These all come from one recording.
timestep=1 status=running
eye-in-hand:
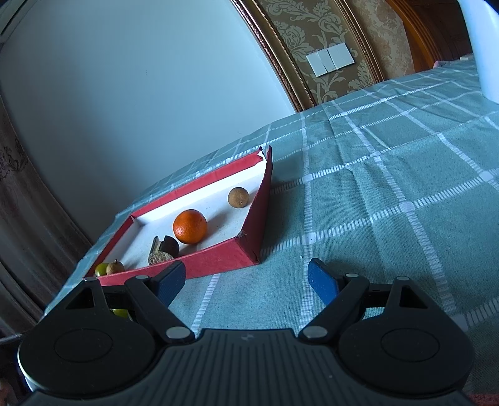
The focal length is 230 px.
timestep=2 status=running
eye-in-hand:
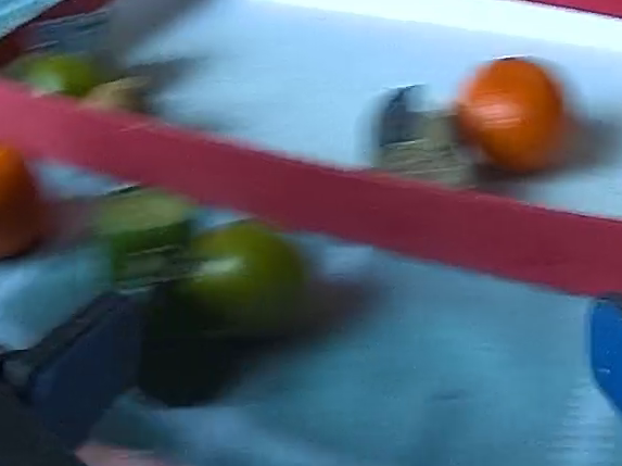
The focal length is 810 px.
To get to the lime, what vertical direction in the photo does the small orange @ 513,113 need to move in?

down

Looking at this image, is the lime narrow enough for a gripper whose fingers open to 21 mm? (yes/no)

no

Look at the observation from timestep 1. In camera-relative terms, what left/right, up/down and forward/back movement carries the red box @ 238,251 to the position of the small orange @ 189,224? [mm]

left 60, up 17, forward 78

